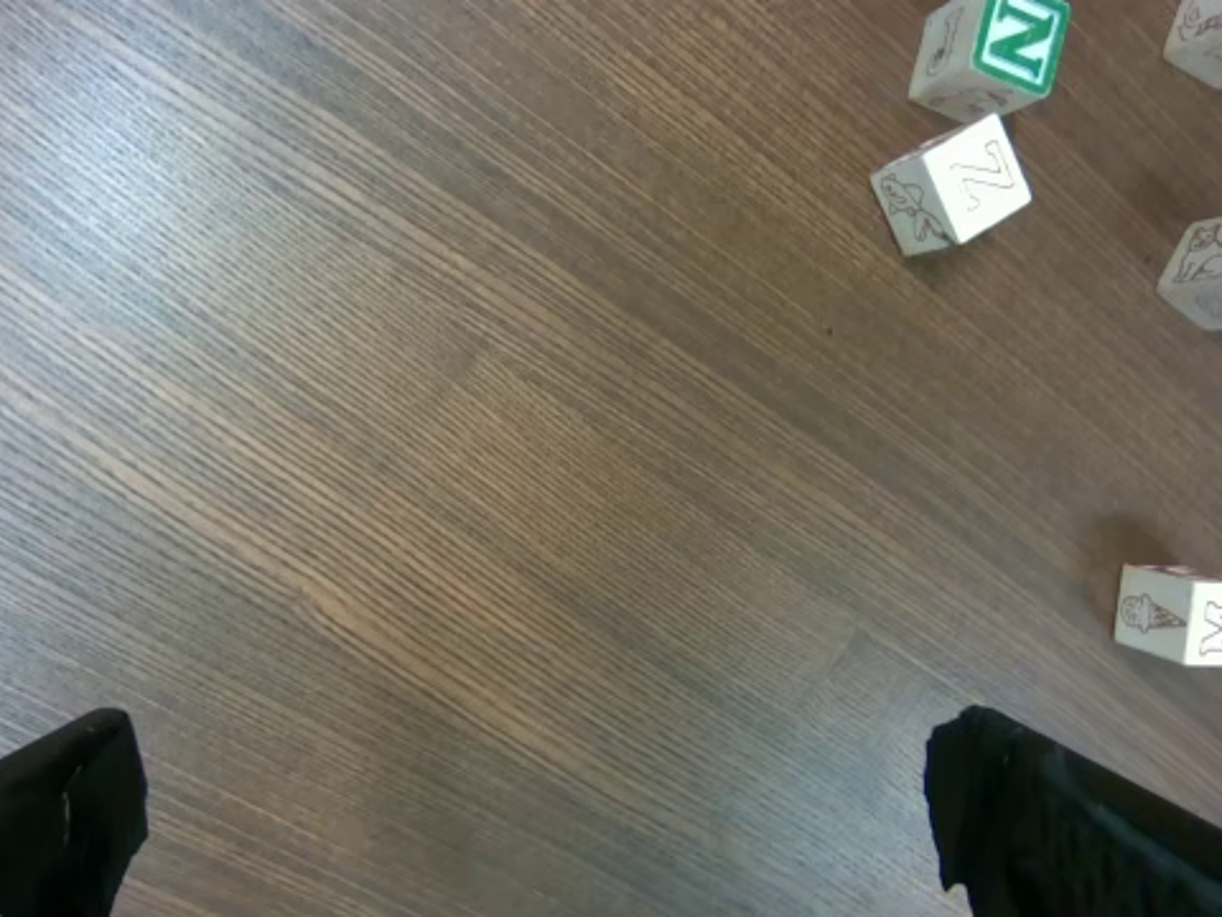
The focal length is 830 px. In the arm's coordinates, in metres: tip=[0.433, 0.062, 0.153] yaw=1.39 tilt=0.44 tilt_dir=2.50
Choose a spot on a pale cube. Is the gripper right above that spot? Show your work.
Pale cube: at (1190, 615)
Spot straight below the gripper: (436, 535)
Gap right in the image ≈ 0.257 m
Gap up in the image ≈ -0.029 m
Image right, in the arm's axes = (cos(yaw), sin(yaw)) = (cos(1.39), sin(1.39)) = (0.180, 0.984)
Image up, in the arm's axes = (-sin(yaw), cos(yaw)) = (-0.984, 0.180)
Move = gap right · image right + gap up · image up = 0.257 · (0.180, 0.984) + (-0.029) · (-0.984, 0.180) = (0.075, 0.248) m
Goal = tip + move = (0.433, 0.062) + (0.075, 0.248) = (0.508, 0.310) m
Length of the move = √(0.075² + 0.248²) = 0.259 m
Lined up (within 0.02 m)? 0.259 ≥ 0.02, so no
